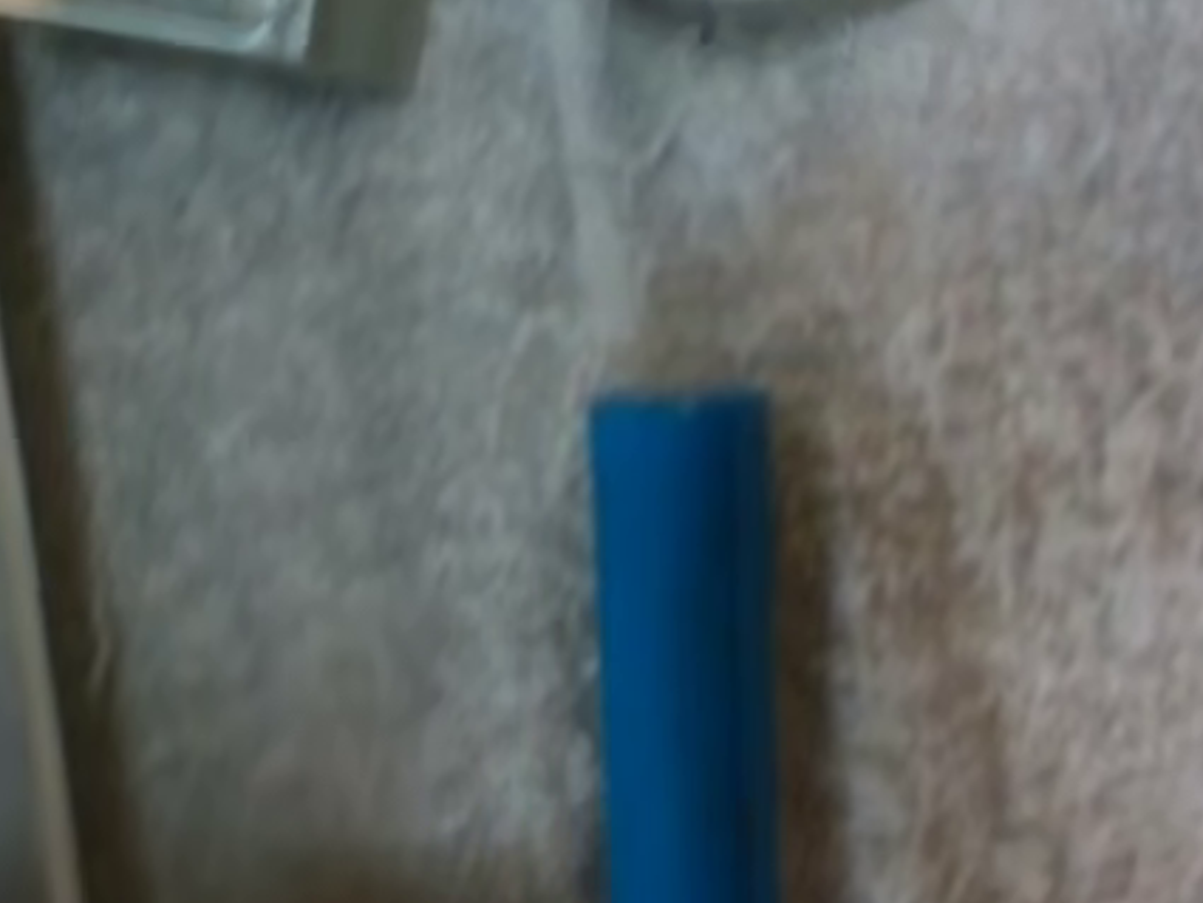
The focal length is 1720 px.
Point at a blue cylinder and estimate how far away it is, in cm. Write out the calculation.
Pixel: (683, 465)
Endpoints: (603, 726), (773, 720)
Apparent size = sqrt((773 - 603)^2 + (726 - 720)^2) = 170 px
Actual size: about 1.7 cm
Depth = focal length * actual size / apparent size = 1720 * 1.7 / 170 = 17.2 cm
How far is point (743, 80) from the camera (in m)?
0.172
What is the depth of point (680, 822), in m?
0.174
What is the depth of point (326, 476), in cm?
19.6
